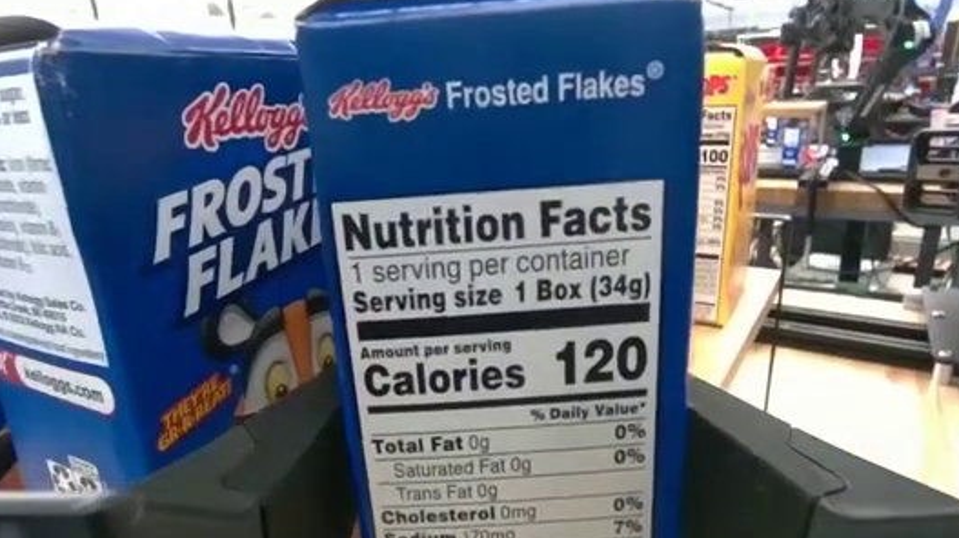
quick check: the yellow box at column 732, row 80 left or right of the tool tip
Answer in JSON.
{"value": "right"}
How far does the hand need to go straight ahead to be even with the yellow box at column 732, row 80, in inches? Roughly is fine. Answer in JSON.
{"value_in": 6}
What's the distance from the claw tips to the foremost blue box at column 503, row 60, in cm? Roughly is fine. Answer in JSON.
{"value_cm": 7}
